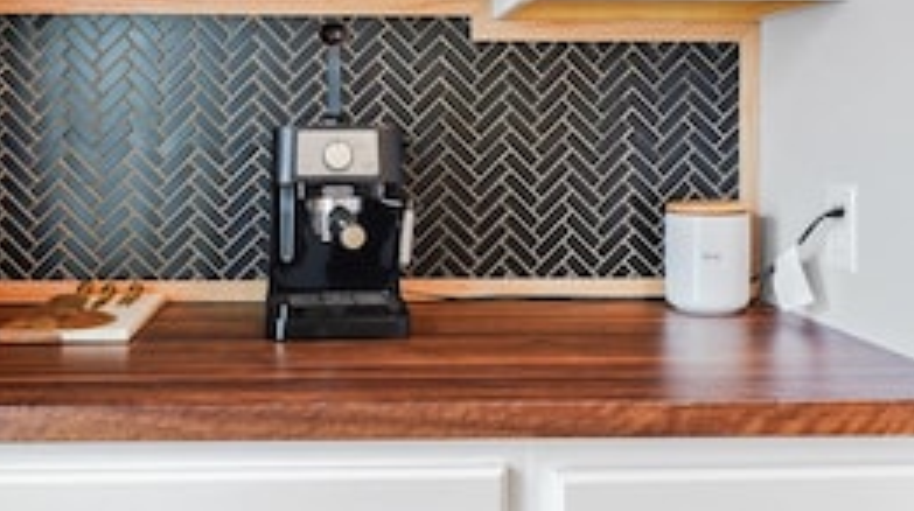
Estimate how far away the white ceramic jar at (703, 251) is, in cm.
163.8
